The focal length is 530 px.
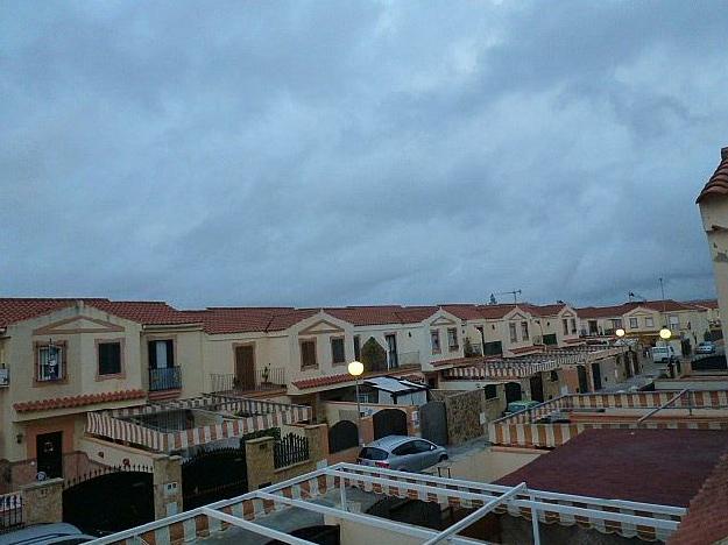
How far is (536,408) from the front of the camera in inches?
687

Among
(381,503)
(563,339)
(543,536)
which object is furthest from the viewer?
(563,339)

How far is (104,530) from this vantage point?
14219 millimetres

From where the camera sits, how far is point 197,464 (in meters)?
15.9

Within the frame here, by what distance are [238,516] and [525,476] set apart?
5.08 metres

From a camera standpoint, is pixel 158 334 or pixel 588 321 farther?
pixel 588 321

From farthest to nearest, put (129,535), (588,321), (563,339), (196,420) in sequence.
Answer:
(588,321) → (563,339) → (196,420) → (129,535)

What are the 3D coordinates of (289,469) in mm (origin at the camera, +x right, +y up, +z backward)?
(-2548, -6749, -17984)

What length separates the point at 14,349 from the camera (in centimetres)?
1948

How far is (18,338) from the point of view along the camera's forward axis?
19578 mm

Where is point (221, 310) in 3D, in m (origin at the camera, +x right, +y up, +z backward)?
(-8.73, -2.33, -32.31)

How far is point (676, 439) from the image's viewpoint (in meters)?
11.5

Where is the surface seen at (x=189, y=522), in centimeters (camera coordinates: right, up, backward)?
(-262, -375, -790)

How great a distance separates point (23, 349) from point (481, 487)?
18847 millimetres

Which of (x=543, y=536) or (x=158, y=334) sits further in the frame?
(x=158, y=334)

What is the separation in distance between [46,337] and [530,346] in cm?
4027

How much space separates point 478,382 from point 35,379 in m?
26.0

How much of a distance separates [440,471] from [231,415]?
1089cm

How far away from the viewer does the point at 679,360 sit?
32.2 m

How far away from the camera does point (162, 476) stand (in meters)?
14.9

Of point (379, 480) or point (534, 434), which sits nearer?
point (379, 480)

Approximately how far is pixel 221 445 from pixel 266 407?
234 cm

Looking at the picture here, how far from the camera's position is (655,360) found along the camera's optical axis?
5369 cm
